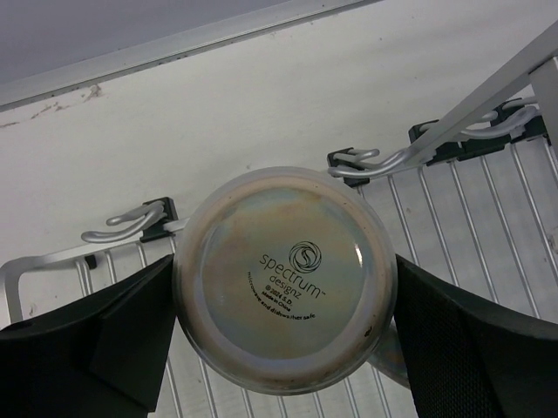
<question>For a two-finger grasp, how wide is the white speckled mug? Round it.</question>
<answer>~8 cm.</answer>
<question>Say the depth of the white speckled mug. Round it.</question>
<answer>~13 cm.</answer>
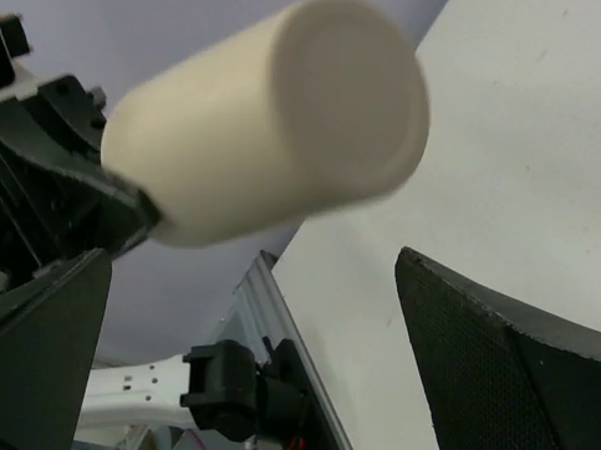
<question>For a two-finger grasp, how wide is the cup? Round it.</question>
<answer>~7 cm.</answer>
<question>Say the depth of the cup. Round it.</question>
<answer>~14 cm.</answer>
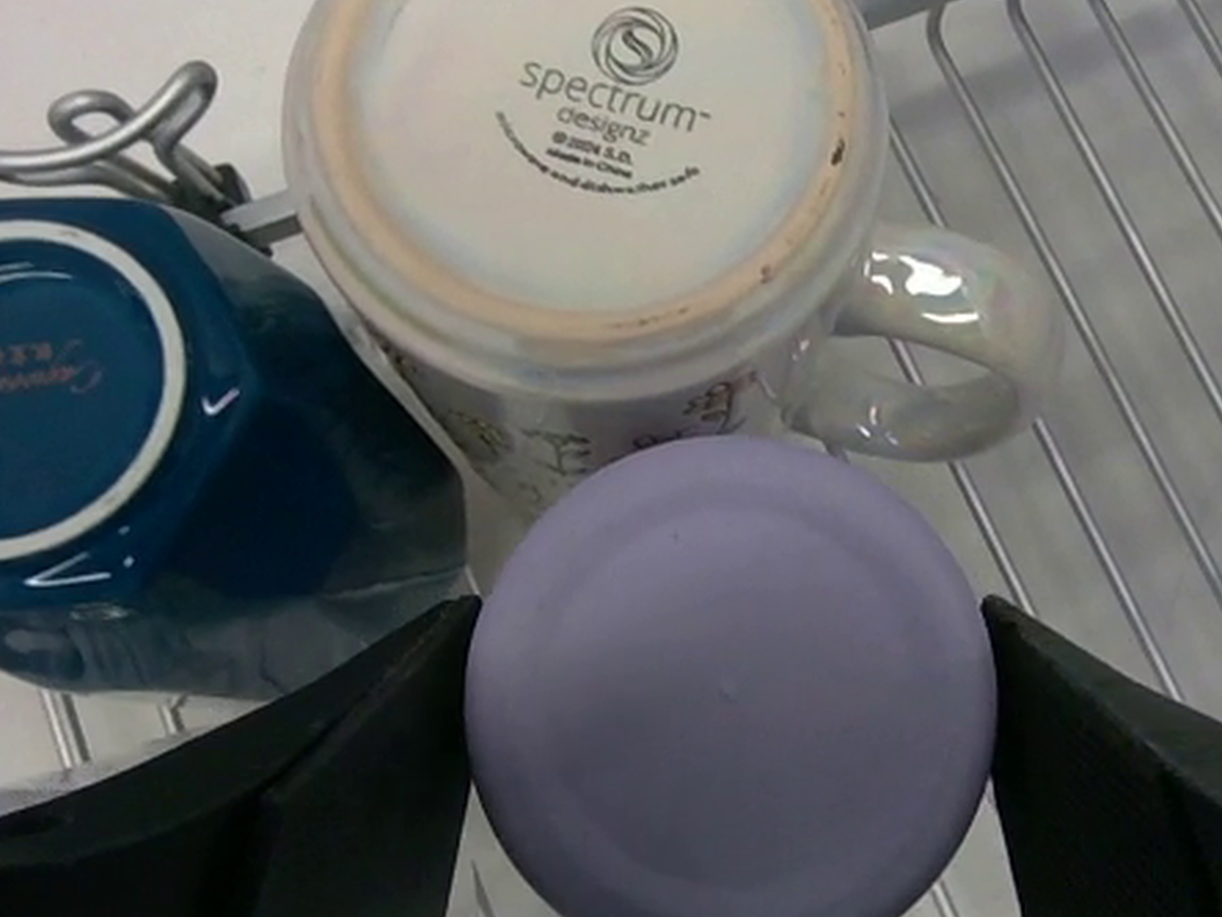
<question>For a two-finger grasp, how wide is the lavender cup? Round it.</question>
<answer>~6 cm.</answer>
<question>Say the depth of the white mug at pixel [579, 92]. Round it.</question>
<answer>~15 cm.</answer>
